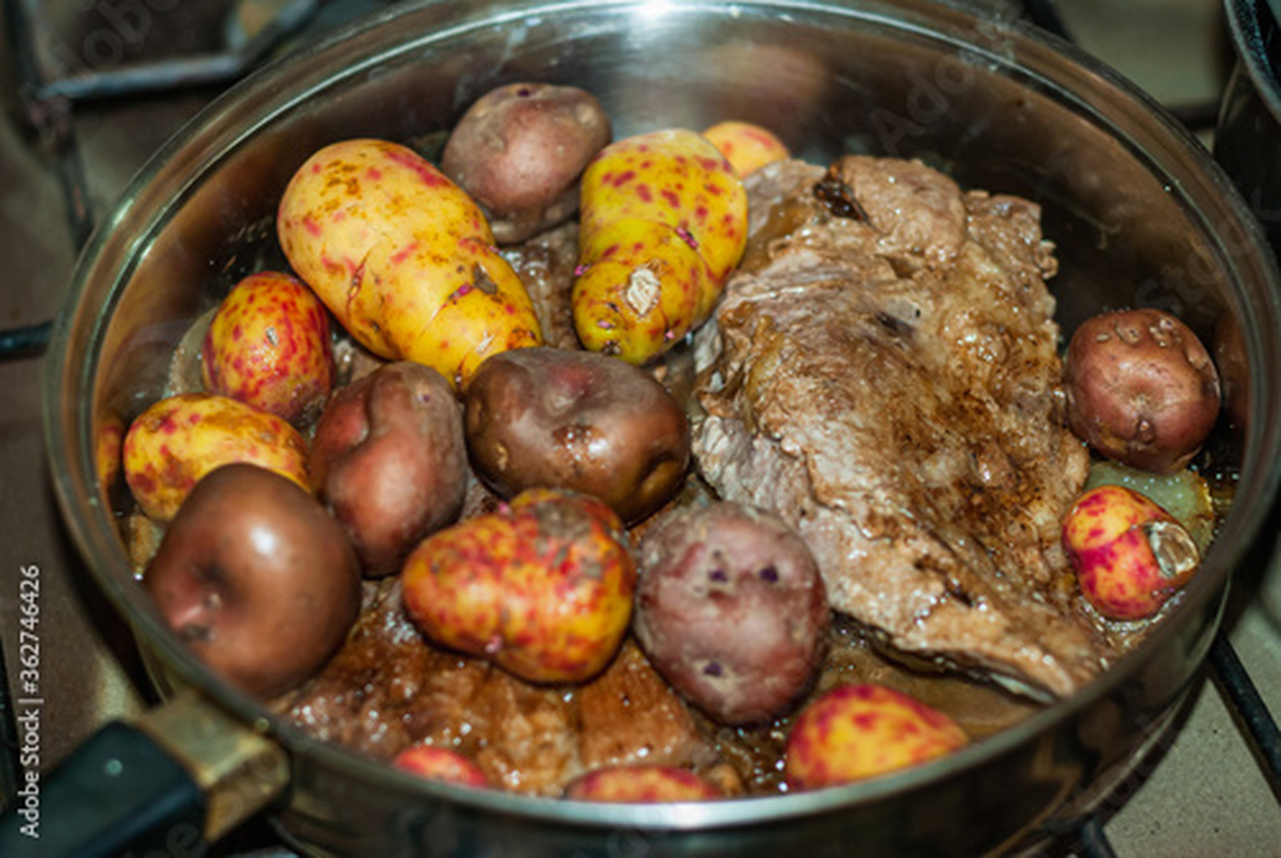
Tell me the distance from the camera to the point at (x=854, y=370). (Unit: cm)
47.1

So is the whole unpeeled potato at (x=403, y=259) further from the camera than 20 centimeters, would you say? True or false?
true

What's the distance from my viewpoint to the browned beef steak at (x=905, y=413), in cm?
46.9

Depth of the dark purple potato at (x=257, y=580) from the viewer, in cm?
41.2

Depth reading at the point at (x=882, y=577), in cm?
44.4

Looking at this photo, what's the depth of the point at (x=195, y=567), in cm?
41.7

